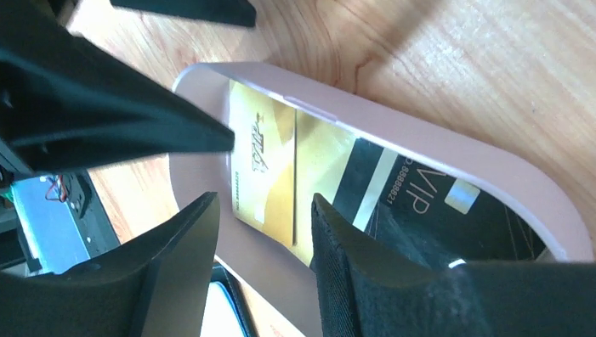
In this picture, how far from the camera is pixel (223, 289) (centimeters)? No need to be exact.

Pixel (223, 289) sits about 27 centimeters away.

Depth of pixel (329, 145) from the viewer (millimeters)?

Close to 164 millimeters.

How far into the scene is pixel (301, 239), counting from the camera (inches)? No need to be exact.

About 7 inches.

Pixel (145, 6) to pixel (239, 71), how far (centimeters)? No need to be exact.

Around 7 centimeters, point to point.

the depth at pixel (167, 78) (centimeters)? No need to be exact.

About 27 centimeters from the camera.

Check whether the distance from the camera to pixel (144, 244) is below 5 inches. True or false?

True

